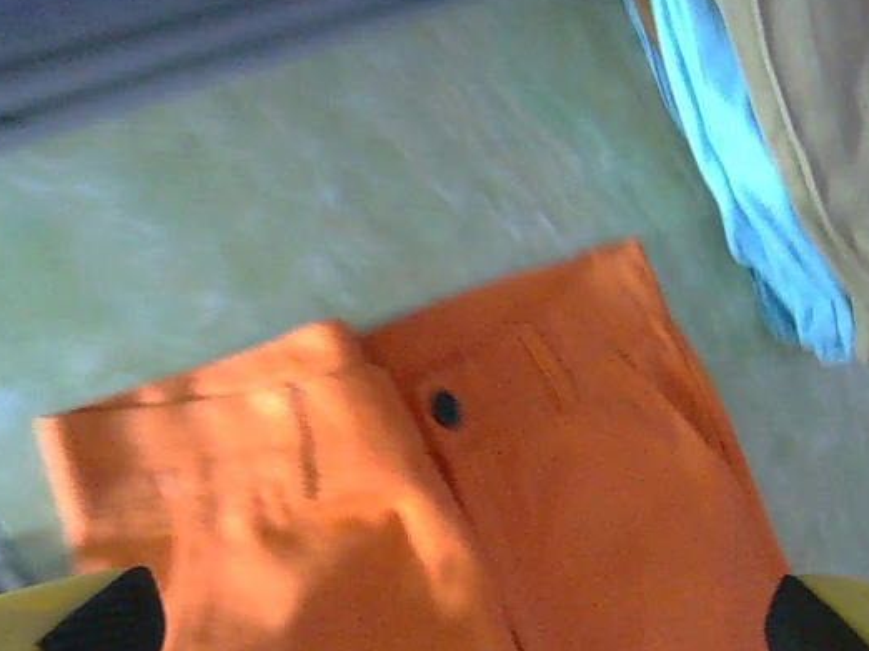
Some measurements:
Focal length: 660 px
the tan cloth at pixel (x=866, y=62) approach depth from the gripper tips: 0.364 m
the orange cloth at pixel (x=536, y=576) distance from fingertips: 0.270 m
TCP correction for the tan cloth at pixel (x=866, y=62): 0.238 m right, 0.039 m up
the light blue cloth at pixel (x=808, y=310) forward distance from tips along the tool axis: 0.333 m
